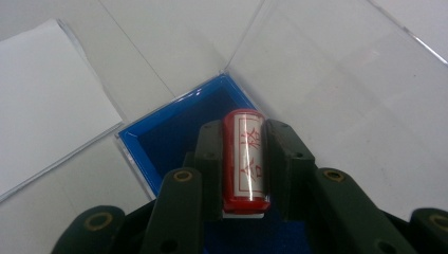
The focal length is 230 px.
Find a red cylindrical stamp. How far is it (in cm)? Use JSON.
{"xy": [246, 198], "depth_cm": 8.6}
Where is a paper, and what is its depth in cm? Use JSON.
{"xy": [58, 112], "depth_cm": 15.5}
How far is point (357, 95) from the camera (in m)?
0.187
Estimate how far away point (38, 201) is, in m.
0.136
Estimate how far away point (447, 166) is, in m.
0.172
